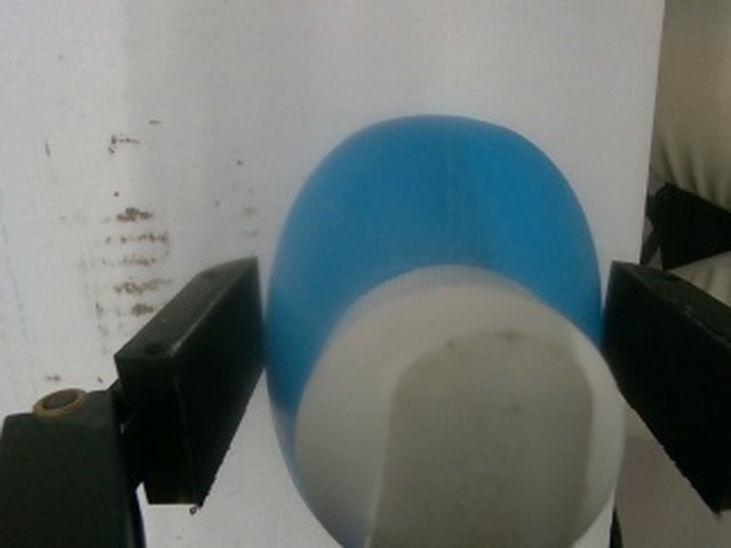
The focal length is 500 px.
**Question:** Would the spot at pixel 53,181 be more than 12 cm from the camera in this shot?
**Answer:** yes

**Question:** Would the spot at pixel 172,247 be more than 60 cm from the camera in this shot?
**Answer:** no

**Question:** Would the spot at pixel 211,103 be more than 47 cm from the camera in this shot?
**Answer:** no

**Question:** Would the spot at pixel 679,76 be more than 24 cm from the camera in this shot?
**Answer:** yes

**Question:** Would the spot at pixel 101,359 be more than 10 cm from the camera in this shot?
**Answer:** yes

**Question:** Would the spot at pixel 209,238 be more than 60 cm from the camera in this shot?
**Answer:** no

